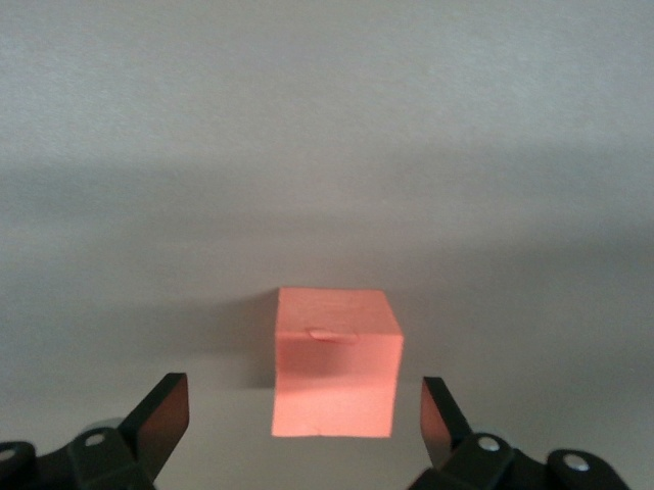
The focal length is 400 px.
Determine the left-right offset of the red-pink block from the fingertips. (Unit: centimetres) Right: 1.5 cm.
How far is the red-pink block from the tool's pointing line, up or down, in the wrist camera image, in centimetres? Up: 1.8 cm.
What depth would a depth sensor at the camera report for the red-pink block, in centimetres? Approximately 18.4 cm.
